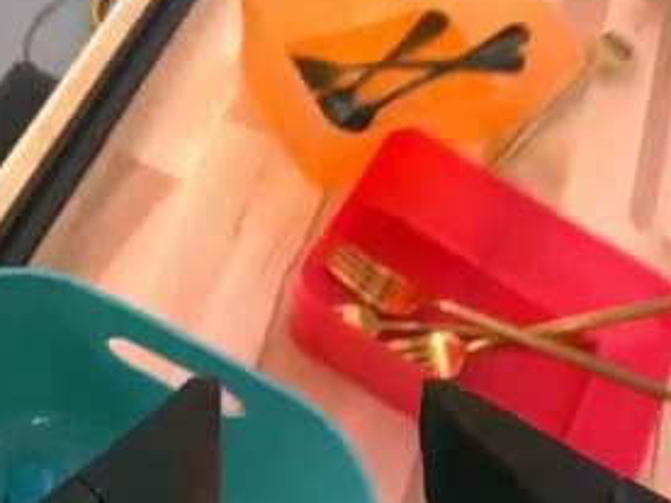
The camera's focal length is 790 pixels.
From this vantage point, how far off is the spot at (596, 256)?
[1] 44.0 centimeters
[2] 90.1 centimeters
1
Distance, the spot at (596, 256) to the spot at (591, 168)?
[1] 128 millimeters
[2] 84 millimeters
1
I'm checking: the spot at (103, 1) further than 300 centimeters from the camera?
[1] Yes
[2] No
2
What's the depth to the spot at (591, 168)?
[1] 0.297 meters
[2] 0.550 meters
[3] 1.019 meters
2
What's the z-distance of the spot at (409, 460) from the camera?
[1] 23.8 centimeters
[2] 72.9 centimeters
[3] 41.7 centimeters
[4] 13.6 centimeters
3
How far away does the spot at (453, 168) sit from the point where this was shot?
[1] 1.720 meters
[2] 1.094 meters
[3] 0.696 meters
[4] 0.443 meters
4
